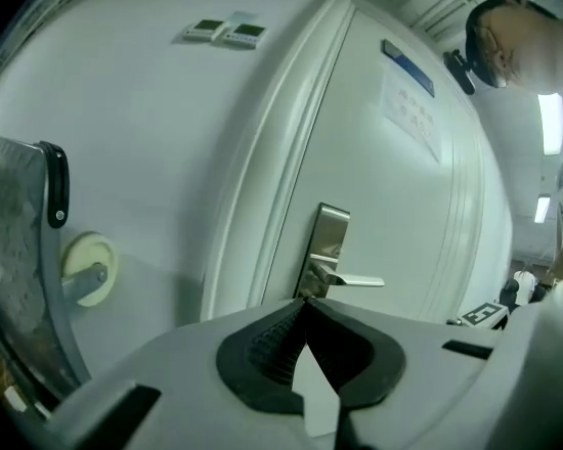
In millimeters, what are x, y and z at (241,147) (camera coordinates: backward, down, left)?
(-228, -122, 66)

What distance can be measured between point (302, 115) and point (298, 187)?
0.486 feet

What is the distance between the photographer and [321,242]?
29.0cm

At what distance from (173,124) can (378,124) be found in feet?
1.482

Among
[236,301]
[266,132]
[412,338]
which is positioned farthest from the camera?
[236,301]

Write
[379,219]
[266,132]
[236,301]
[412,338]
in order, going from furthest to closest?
[379,219] > [236,301] > [266,132] > [412,338]

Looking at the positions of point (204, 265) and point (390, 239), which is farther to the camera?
point (390, 239)

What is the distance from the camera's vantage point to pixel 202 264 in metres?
0.262

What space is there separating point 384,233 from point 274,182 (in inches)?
11.19

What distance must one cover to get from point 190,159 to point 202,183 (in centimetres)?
5.0

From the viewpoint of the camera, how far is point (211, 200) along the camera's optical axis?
10.06 inches

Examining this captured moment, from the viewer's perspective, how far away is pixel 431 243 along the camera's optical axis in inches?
14.47

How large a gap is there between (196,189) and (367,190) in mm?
346

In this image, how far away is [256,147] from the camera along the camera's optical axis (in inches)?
9.36

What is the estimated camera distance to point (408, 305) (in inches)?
14.66

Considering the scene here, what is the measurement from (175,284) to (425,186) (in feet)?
2.207

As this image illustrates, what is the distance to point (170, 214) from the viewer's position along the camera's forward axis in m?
0.245

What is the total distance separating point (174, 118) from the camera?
228 millimetres

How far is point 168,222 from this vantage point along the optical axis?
246 millimetres

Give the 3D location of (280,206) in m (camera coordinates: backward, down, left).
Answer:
(-0.276, -0.034, 0.001)

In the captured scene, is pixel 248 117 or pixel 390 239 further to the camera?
pixel 390 239

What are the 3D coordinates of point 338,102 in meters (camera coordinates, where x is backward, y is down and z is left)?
(-0.279, -0.279, -0.122)
